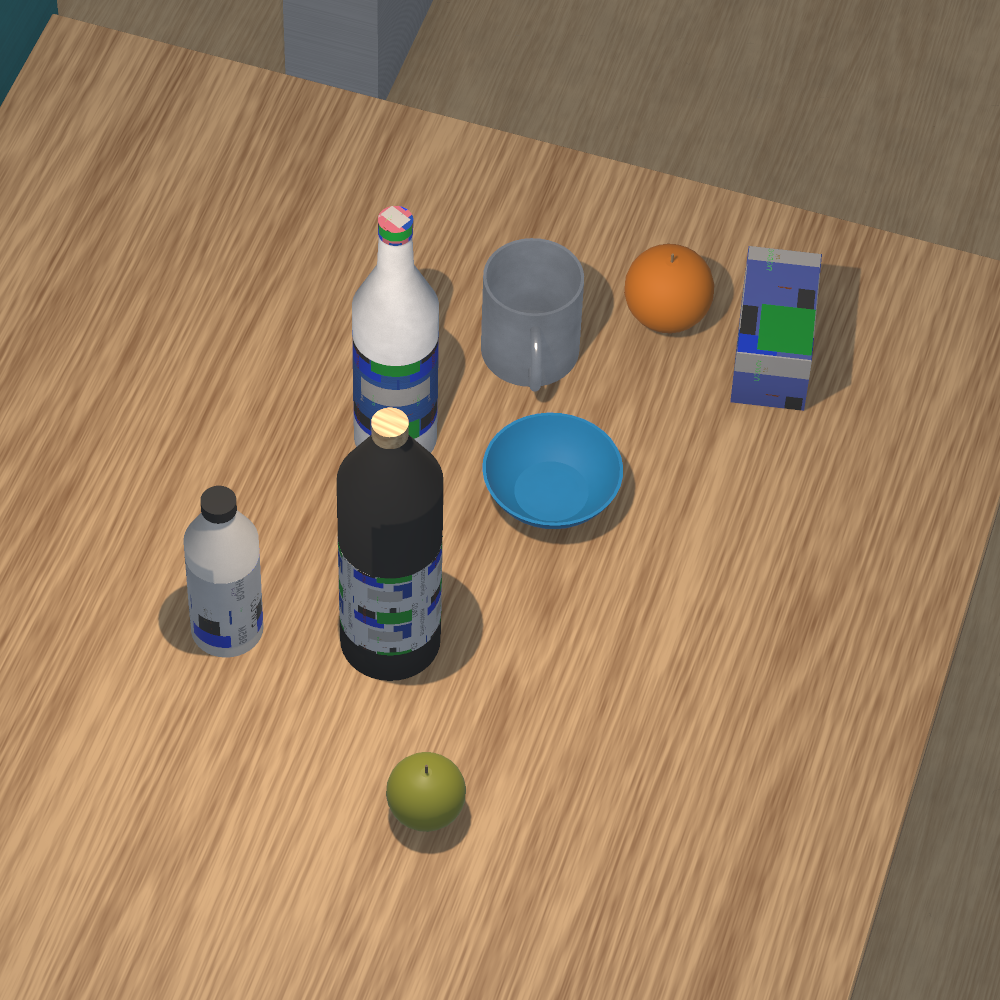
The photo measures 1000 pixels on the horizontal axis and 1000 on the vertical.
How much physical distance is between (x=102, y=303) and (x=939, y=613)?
83.3 cm

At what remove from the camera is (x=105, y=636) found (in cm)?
302.1

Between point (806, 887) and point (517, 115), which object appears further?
point (517, 115)

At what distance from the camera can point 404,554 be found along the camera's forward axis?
112.24 inches

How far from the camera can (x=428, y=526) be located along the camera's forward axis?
2.840 metres

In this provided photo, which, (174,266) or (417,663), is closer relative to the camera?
(417,663)

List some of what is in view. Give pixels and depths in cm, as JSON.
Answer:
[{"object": "mug", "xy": [531, 312], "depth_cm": 324.3}]

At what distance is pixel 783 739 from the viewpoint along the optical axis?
297.5 cm

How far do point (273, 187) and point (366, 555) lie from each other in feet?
1.964

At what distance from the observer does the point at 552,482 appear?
312.6 centimetres

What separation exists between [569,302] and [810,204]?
1.313 m

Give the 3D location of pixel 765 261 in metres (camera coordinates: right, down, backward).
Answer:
(0.245, -0.220, -3.195)

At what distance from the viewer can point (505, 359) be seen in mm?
3174

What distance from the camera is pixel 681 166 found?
173.64 inches

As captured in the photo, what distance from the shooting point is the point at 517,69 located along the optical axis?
4503mm

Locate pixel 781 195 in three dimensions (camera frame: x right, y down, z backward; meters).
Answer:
(0.357, -0.386, -4.386)

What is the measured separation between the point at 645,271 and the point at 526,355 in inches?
5.45
